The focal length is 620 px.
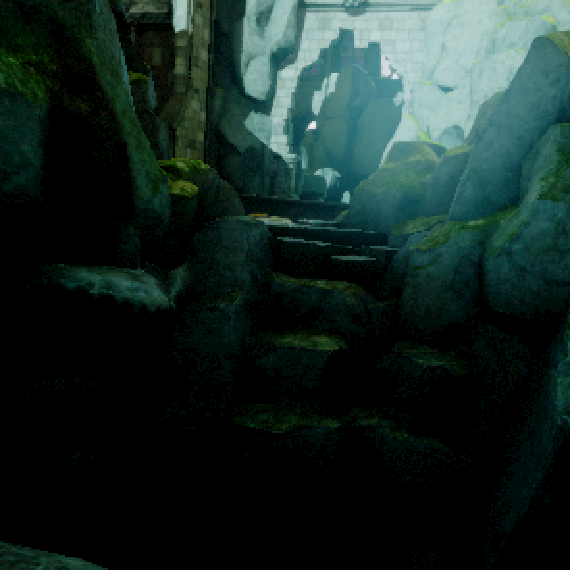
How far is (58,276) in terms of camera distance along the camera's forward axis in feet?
27.4

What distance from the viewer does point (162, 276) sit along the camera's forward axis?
10.5 meters

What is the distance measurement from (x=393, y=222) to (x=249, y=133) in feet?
56.1

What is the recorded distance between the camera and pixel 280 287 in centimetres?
1110

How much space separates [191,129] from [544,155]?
18.9 meters

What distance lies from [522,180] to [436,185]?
275 cm

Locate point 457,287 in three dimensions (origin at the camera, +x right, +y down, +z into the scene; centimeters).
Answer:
(291, 8, 1022)

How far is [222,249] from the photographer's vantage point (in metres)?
11.0

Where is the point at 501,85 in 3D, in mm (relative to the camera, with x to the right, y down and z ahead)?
(6583, -5935, 18817)

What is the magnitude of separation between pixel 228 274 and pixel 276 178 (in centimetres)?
1923

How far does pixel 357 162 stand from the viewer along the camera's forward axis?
4138 centimetres

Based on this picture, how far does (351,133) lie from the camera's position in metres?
41.8

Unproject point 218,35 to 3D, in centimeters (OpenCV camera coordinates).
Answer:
(-285, -1092, 2843)

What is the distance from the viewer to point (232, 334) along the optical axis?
404 inches

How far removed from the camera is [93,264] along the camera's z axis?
912 cm

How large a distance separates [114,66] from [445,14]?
50.3 feet

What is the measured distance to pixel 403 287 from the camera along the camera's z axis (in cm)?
1123

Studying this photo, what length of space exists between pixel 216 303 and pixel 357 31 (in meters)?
21.1
